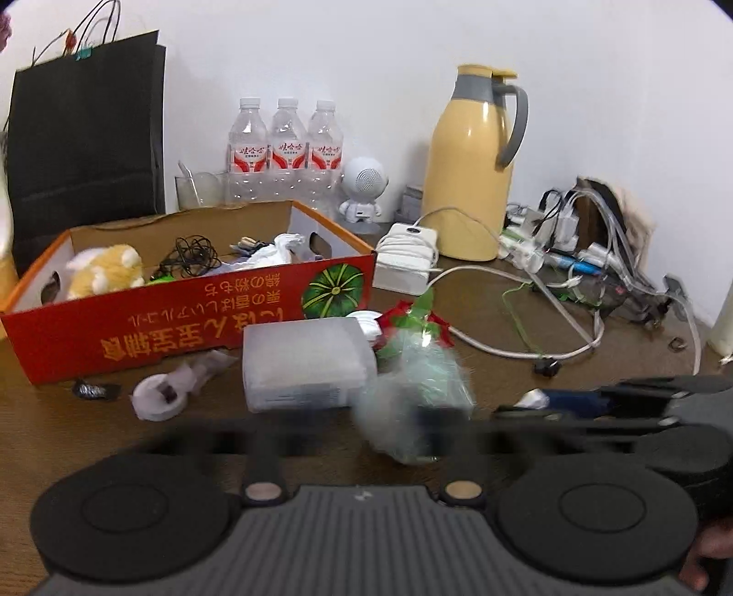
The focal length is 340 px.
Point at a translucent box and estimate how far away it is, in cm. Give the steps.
Position in the image: (307, 361)
Opposite edges: (242, 373), (374, 356)
Size in pixels = √((374 − 242)² + (373 − 356)²) = 133 px
Physical size ≈ 8.5 cm
Distance = focal length × physical size / size in pixels = 340 × 8.5 / 133 = 21.7 cm
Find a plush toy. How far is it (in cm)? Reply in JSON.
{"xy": [107, 271], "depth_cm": 26.5}
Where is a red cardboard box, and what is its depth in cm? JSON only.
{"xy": [192, 316], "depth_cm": 23.2}
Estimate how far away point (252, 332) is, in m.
0.22
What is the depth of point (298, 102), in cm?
46.8
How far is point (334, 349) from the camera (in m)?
0.22
